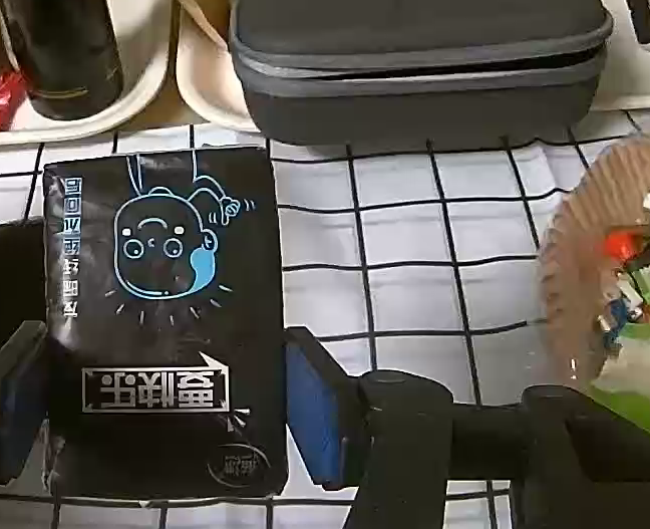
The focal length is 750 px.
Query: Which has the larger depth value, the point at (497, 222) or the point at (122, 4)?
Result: The point at (122, 4)
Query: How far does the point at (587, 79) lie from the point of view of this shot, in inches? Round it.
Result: 14 inches
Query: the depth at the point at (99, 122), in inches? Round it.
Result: 16 inches
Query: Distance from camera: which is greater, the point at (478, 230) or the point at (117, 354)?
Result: The point at (478, 230)
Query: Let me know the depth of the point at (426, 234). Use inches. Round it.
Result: 15 inches
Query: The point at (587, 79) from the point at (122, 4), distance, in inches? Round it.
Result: 13 inches
